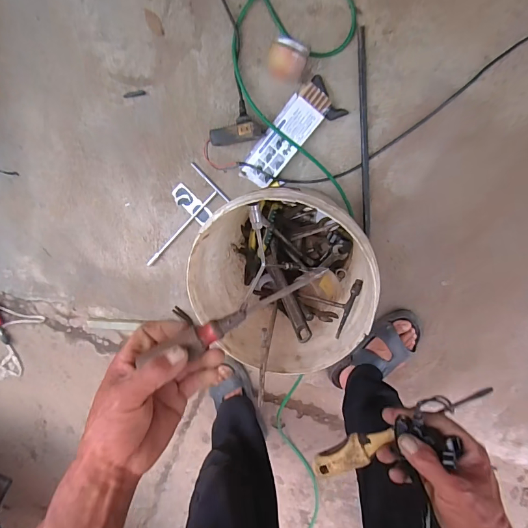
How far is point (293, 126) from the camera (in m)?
0.849
